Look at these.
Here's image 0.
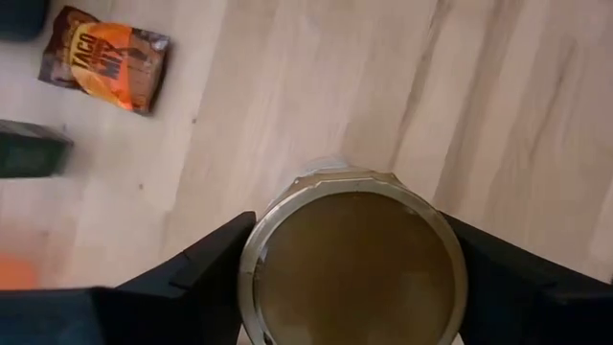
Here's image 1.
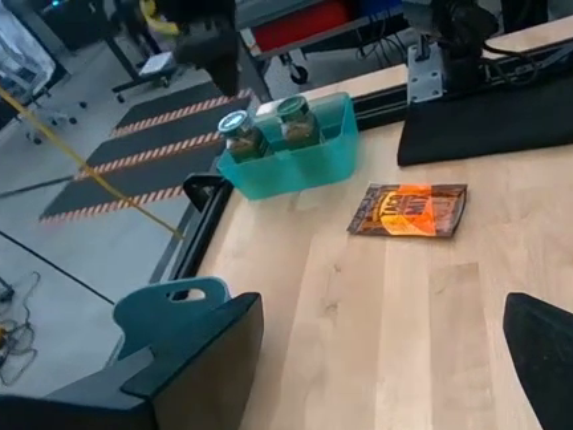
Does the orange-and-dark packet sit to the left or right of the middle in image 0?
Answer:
Left
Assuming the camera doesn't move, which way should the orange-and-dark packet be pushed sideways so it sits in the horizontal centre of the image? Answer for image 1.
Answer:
Left
